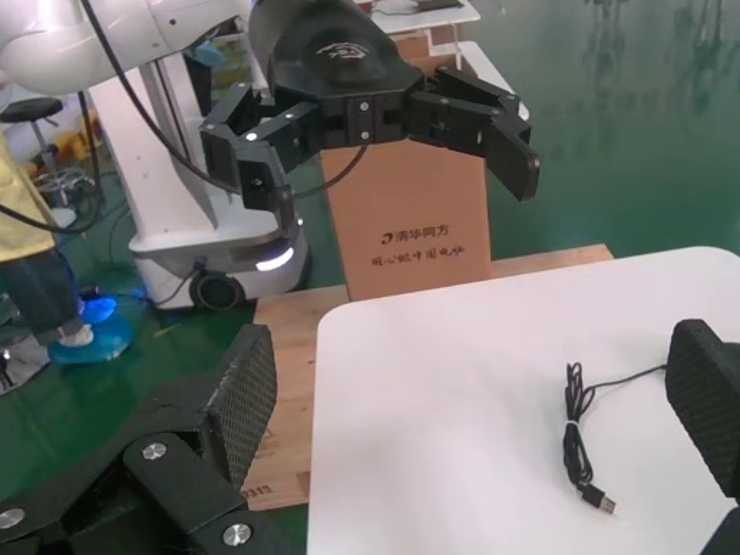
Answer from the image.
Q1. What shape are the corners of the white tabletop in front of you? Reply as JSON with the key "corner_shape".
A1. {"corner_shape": "rounded"}

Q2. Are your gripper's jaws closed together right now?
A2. No, your jaws are wide apart.

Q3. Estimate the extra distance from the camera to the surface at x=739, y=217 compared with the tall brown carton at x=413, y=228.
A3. 54.2 centimeters

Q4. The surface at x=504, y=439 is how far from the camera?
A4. 58.2 centimeters

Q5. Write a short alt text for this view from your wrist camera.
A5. Robot grippers above a white table with a bundled USB cable

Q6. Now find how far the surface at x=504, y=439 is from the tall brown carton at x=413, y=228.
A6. 98.1 centimeters

